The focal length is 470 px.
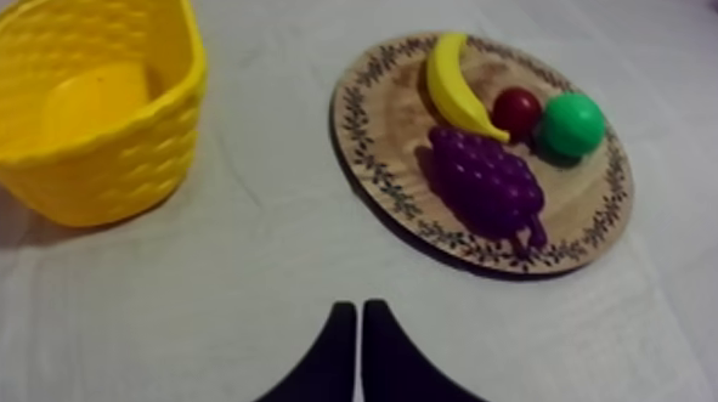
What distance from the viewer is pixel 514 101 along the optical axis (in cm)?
42.9

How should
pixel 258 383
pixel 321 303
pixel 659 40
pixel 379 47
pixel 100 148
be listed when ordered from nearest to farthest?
pixel 100 148, pixel 258 383, pixel 321 303, pixel 379 47, pixel 659 40

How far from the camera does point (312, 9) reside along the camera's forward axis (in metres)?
0.569

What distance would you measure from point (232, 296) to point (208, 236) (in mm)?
57

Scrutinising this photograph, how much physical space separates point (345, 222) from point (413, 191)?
65mm

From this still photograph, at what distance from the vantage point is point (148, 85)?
43.8 centimetres

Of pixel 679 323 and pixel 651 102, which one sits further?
pixel 651 102

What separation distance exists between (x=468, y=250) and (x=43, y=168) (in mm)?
309

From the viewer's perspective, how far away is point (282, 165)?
407 millimetres

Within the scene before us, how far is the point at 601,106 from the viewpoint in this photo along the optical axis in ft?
1.641

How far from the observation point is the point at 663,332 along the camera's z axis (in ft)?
1.089

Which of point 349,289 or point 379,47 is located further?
point 379,47

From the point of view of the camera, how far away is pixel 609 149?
0.445 m

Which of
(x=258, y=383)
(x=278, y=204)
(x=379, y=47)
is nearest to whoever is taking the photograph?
(x=258, y=383)

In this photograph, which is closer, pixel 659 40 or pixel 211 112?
pixel 211 112

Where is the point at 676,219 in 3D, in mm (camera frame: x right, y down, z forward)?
(330, 18, 407)

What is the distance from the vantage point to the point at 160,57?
42.2 cm

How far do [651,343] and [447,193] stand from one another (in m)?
0.222

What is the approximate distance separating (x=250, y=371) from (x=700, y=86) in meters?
0.718

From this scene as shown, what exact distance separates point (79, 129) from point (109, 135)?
18.5 centimetres

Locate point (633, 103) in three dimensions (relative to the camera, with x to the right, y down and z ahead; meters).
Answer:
(0.348, -0.124, 0.513)

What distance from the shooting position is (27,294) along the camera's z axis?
12.02 inches

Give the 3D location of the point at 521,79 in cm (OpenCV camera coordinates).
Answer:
(18.8, -14.0, 50.8)
